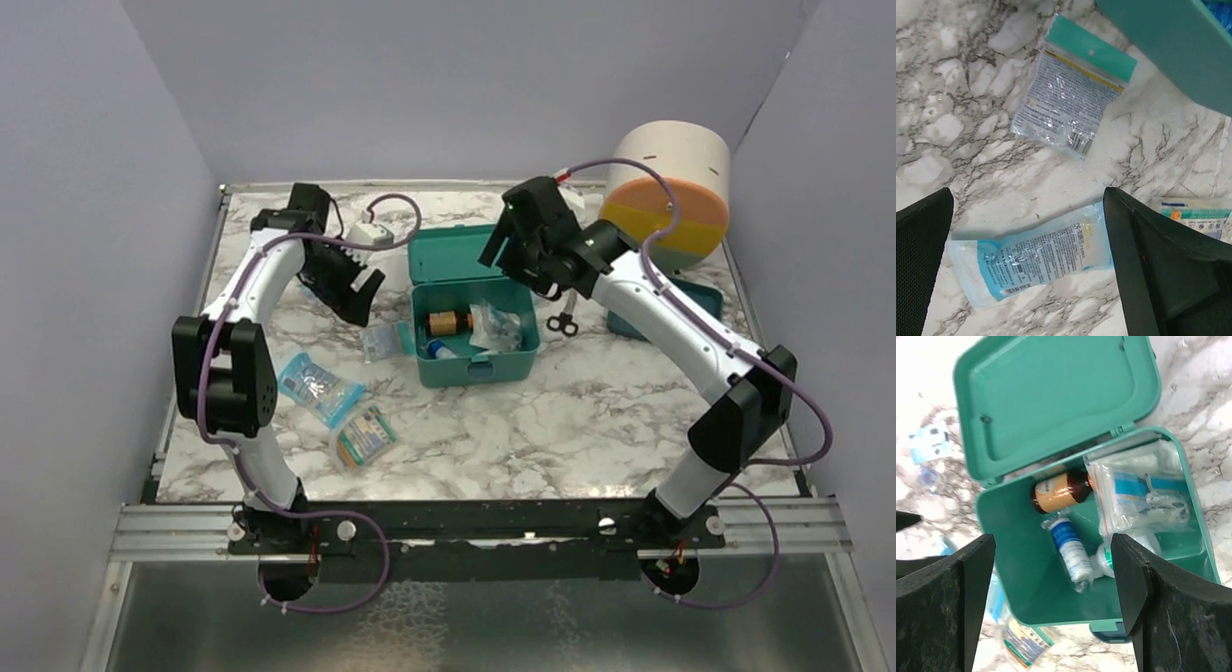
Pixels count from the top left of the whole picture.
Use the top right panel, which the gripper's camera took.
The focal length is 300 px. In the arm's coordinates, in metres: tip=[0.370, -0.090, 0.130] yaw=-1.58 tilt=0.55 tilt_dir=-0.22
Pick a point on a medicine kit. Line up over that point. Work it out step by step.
Medicine kit: pixel (1161, 17)
Where the gripper would land: (1016, 136)
Offset right in the picture ≈ 0.070 m
Offset up in the picture ≈ 0.084 m
Picture right, in the arm's axes = (cos(yaw), sin(yaw)) = (cos(-1.58), sin(-1.58)) = (-0.009, -1.000)
Picture up, in the arm's axes = (-sin(yaw), cos(yaw)) = (1.000, -0.009)
Move = offset right × picture right + offset up × picture up = 0.070 × (-0.009, -1.000) + 0.084 × (1.000, -0.009) = (0.083, -0.071) m
Target = tip + move = (0.370, -0.090) + (0.083, -0.071) = (0.453, -0.161) m
Length of the move = √(0.083² + (-0.071)²) = 0.109 m
Lined up before moving (within 0.02 m)? 0.109 ≥ 0.02, so no
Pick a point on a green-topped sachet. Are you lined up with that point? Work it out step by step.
Green-topped sachet: pixel (1074, 97)
Where the gripper would land: (1016, 136)
Offset right in the picture ≈ 0.046 m
Offset up in the picture ≈ 0.033 m
Picture right, in the arm's axes = (cos(yaw), sin(yaw)) = (cos(-1.58), sin(-1.58)) = (-0.009, -1.000)
Picture up, in the arm's axes = (-sin(yaw), cos(yaw)) = (1.000, -0.009)
Move = offset right × picture right + offset up × picture up = 0.046 × (-0.009, -1.000) + 0.033 × (1.000, -0.009) = (0.033, -0.046) m
Target = tip + move = (0.370, -0.090) + (0.033, -0.046) = (0.403, -0.136) m
Length of the move = √(0.033² + (-0.046)²) = 0.057 m
Lined up (within 0.02 m)? 0.057 ≥ 0.02, so no
